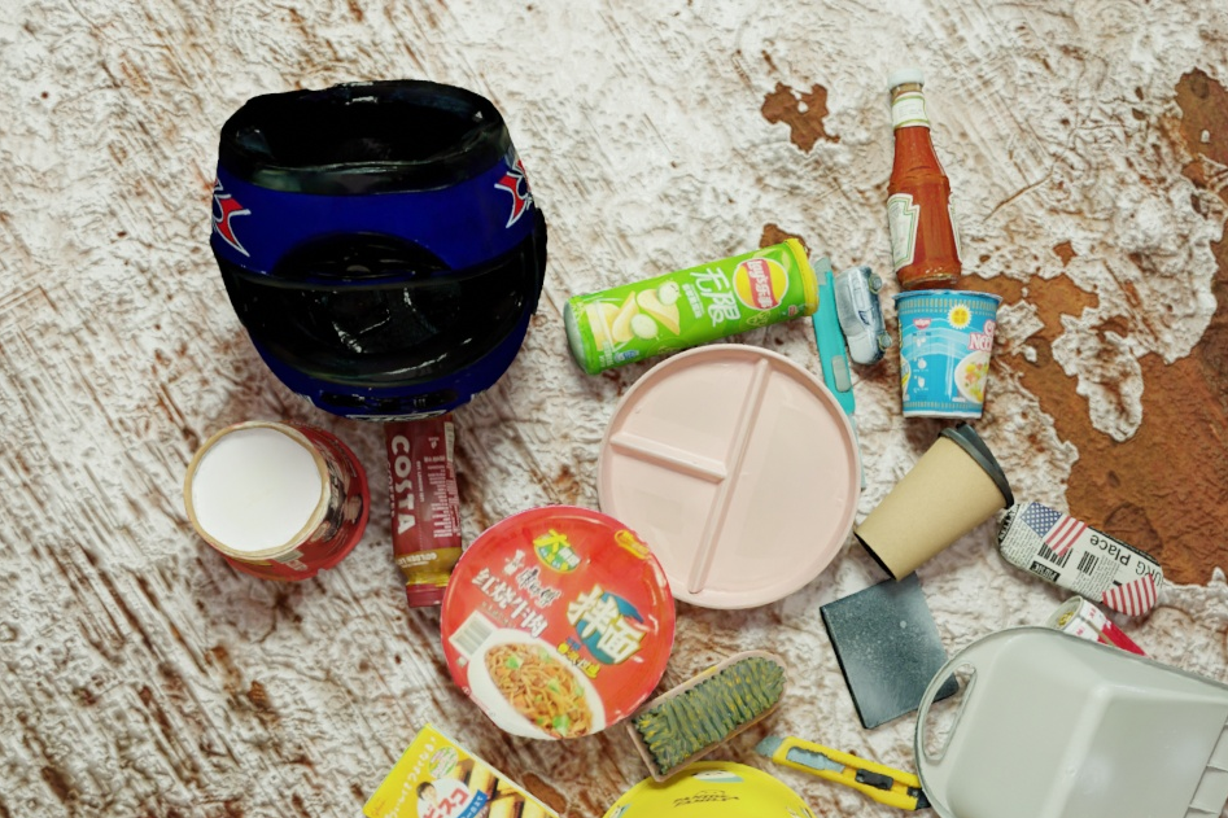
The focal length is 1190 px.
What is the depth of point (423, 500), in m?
0.976
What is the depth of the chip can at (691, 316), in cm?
105.0
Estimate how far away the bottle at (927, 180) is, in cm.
110.4
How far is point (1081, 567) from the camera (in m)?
1.075
